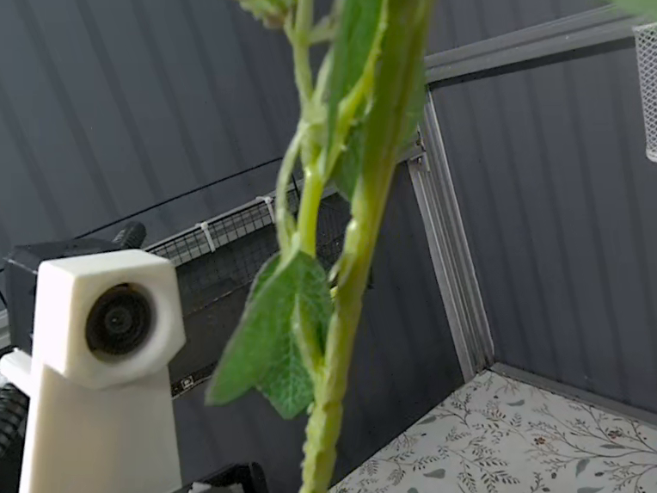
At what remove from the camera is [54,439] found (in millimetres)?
163

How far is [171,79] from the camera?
2.358 feet

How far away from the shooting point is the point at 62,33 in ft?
2.166

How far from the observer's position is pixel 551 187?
0.741m

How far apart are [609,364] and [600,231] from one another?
19.1cm

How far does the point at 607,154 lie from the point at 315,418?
0.650 metres

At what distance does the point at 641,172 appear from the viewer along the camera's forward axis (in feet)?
2.053

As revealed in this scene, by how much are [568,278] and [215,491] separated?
699mm

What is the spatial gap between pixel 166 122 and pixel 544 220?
0.504 metres

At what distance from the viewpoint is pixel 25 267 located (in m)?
0.161

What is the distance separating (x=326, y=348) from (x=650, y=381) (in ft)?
2.512

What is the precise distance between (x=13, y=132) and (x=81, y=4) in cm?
15.2

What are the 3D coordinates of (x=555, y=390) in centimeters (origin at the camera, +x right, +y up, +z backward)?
(34.0, -20.2, -83.8)

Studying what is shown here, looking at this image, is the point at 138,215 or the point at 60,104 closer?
the point at 60,104

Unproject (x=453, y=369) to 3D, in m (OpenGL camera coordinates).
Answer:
(0.218, -0.201, -0.983)

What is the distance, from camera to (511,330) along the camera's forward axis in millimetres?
922

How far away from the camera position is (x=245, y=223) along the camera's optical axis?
75.6 centimetres

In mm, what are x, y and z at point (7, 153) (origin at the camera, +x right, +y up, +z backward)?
(-339, 91, -643)

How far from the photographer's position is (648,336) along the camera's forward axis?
0.700m
